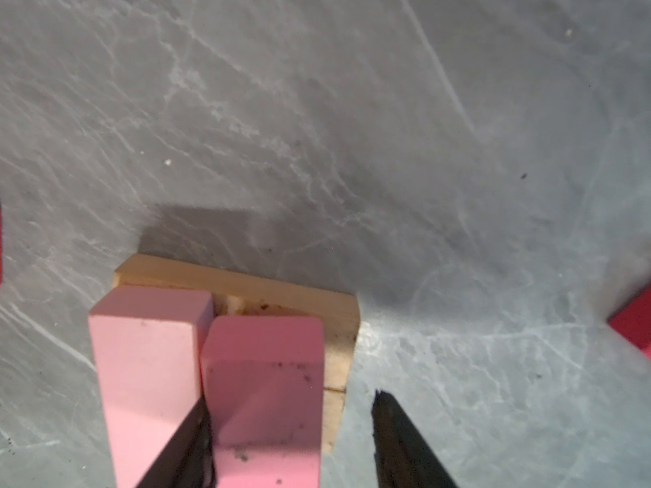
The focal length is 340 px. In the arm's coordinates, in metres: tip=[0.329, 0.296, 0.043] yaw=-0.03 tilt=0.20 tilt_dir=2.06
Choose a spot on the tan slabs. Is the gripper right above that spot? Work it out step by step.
Tan slabs: pixel (243, 285)
Spot straight below the gripper: (293, 411)
Error right in the picture ≈ -0.018 m
Error up in the picture ≈ 0.026 m
Picture right, in the arm's axes = (cos(yaw), sin(yaw)) = (cos(-0.03), sin(-0.03)) = (1.000, -0.030)
Picture up, in the arm's axes = (-sin(yaw), cos(yaw)) = (0.030, 1.000)
Move = error right × picture right + error up × picture up = -0.018 × (1.000, -0.030) + 0.026 × (0.030, 1.000) = (-0.017, 0.027) m
New position = tip + move = (0.329, 0.296) + (-0.017, 0.027) = (0.312, 0.323) m
Length of the move = √((-0.017)² + 0.027²) = 0.032 m
Lined up (within 0.02 m)? 0.032 ≥ 0.02, so no
